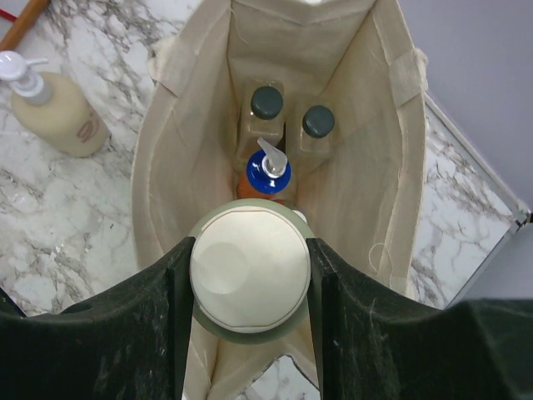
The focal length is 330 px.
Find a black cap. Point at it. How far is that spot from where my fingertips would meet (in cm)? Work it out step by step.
Where the fingertips would meet: pixel (253, 241), depth ~ 14.9 cm
Black cap: pixel (267, 100), depth ~ 36.5 cm
Ahead = object depth - fingertip depth = 36.5 - 14.9 = 21.6 cm
Right of the fingertips ~ 0.6 cm
Down from the fingertips ~ -13.1 cm
Straight-line distance = sqrt(ahead**2 + right**2 + down**2) = sqrt(21.6**2 + 0.6**2 + (-13.1)**2) = 25.3 cm
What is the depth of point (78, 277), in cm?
46.2
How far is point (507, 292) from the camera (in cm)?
55.0
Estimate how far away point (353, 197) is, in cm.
36.3
